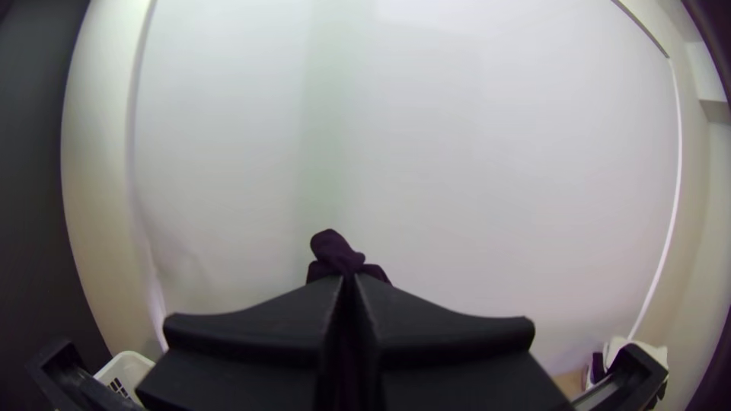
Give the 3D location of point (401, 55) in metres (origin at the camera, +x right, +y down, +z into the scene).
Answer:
(0.109, -0.311, 0.452)

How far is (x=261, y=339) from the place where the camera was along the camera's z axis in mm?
38

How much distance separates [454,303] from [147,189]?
0.83m

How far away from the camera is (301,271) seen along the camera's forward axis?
22.41 inches

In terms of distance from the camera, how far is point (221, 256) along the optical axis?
0.57 m

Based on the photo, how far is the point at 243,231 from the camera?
0.56 meters

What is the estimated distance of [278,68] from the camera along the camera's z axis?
471mm

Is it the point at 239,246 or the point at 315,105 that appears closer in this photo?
the point at 315,105

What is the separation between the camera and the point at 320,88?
0.48 m

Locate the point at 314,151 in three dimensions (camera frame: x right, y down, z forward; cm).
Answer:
(-6.4, -11.8, 50.8)

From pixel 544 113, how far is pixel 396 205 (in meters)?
0.42

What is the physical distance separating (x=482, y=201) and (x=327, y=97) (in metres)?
0.39

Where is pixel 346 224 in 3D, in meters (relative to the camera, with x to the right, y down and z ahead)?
(-0.002, 0.029, 0.539)

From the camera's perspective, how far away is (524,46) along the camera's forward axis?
0.41 metres

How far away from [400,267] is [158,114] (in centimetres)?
69.0

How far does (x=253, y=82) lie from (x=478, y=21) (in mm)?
512

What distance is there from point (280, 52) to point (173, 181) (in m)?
0.39

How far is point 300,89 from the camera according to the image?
1.575 feet

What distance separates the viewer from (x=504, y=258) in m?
0.53

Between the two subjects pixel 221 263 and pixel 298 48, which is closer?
pixel 298 48

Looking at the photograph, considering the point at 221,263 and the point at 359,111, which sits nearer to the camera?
the point at 359,111
